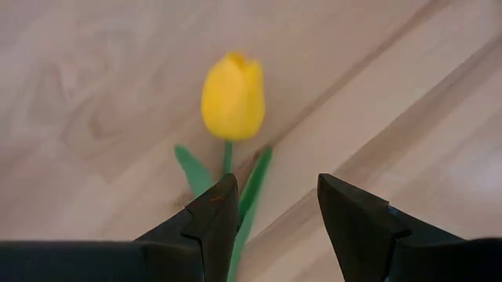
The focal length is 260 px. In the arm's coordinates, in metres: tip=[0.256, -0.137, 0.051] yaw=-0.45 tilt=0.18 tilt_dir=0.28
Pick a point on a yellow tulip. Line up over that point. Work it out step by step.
Yellow tulip: pixel (234, 95)
Spot straight below the gripper: (254, 150)
Gap right in the image ≈ -0.016 m
Gap up in the image ≈ 0.038 m
Image right, in the arm's axes = (cos(yaw), sin(yaw)) = (cos(-0.45), sin(-0.45)) = (0.900, -0.435)
Image up, in the arm's axes = (-sin(yaw), cos(yaw)) = (0.435, 0.900)
Move = gap right × image right + gap up × image up = -0.016 × (0.900, -0.435) + 0.038 × (0.435, 0.900) = (0.002, 0.041) m
Target = tip + move = (0.256, -0.137) + (0.002, 0.041) = (0.258, -0.096) m
Length of the move = √(0.002² + 0.041²) = 0.041 m
Lined up before moving (within 0.02 m)? 0.041 ≥ 0.02, so no
